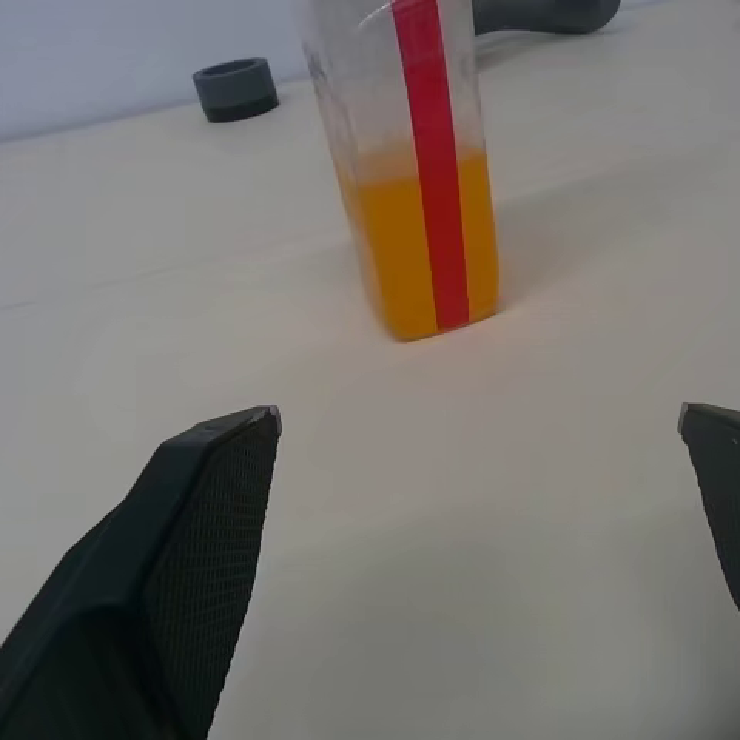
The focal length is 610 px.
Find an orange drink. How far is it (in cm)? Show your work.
Location: (401, 255)
Edges: (337, 173), (486, 156)
Apparent span = √((486 - 337)² + (173 - 156)²) = 150 px
Real span ≈ 4.4 cm
Distance from the camera = focal length × real span / apparent span = 610 × 4.4 / 150 = 17.9 cm
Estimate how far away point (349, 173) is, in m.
0.18
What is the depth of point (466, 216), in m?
0.19
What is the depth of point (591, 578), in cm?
11.7
